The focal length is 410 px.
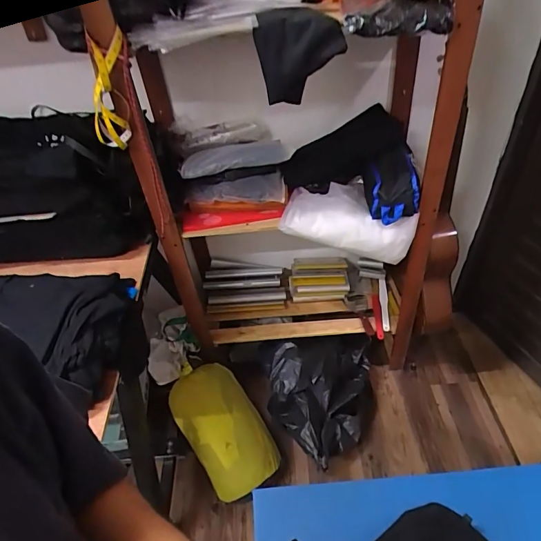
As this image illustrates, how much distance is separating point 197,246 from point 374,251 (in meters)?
0.687

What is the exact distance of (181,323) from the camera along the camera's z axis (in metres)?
1.430

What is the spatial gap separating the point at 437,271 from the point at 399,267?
263 mm

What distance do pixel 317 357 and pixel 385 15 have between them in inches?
41.88

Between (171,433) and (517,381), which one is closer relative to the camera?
(171,433)

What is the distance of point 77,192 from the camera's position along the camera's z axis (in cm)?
101.2

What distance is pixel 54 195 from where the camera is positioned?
1027 mm

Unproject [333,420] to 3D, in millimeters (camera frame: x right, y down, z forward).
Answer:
(225, 536, 1452)

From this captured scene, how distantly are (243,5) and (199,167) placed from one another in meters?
0.405

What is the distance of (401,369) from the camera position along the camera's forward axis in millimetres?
1690

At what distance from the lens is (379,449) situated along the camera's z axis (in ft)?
4.799

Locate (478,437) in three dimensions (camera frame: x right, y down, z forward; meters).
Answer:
(0.747, 0.598, 1.460)

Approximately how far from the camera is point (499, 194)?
1.528 meters

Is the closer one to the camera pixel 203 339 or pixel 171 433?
pixel 171 433

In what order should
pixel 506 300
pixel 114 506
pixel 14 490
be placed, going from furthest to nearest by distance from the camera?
pixel 506 300 > pixel 114 506 > pixel 14 490

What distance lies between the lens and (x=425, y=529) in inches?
22.56

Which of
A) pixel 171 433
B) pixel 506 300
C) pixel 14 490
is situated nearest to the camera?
pixel 14 490

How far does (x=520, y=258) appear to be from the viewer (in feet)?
5.168

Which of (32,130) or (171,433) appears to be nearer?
(32,130)

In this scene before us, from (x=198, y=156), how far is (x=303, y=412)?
0.882 meters

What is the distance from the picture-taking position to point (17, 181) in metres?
1.017

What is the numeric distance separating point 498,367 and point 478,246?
0.506 metres

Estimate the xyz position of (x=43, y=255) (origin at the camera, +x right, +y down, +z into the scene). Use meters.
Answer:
(-0.615, -0.040, 1.104)
